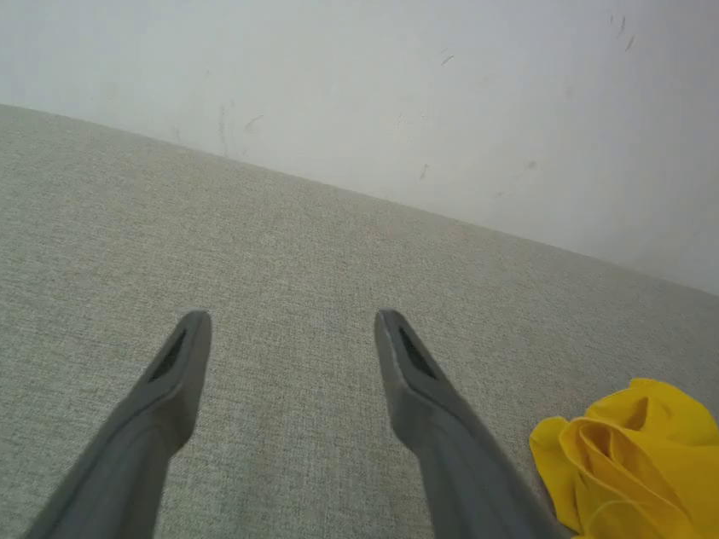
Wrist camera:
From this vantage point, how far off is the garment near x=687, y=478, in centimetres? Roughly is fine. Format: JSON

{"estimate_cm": 18}

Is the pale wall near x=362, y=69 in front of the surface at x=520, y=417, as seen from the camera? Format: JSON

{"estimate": false}

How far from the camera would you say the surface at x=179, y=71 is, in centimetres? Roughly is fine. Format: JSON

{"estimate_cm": 48}

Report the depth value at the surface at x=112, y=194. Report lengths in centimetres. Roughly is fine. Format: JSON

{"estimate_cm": 28}

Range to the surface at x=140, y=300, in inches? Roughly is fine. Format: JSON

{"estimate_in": 8}

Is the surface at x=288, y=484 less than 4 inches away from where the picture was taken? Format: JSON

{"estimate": false}

